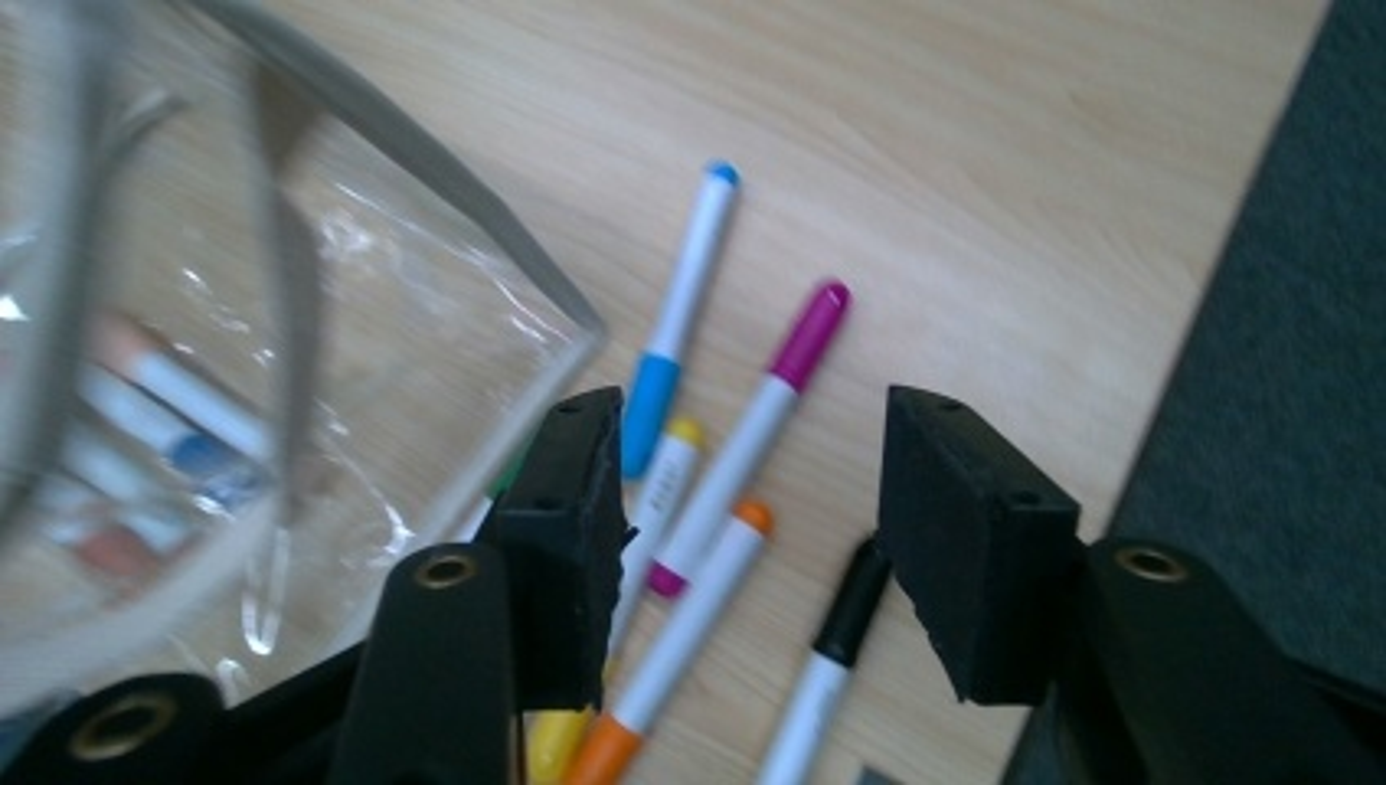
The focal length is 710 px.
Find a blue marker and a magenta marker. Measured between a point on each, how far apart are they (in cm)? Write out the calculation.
Blue marker: pixel (655, 371), depth ≈ 27.0 cm
Magenta marker: pixel (753, 436), depth ≈ 26.9 cm
Offset in the image plane ≈ 4.5 cm
Depth offset = 27.0 − 26.9 = 0.1 cm
Total distance = √(offset in the image plane² + depth offset²) = √(4.5² + 0.1²) = 4.5 cm
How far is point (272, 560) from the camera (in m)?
0.275
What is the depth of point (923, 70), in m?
0.315
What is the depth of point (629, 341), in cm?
29.1
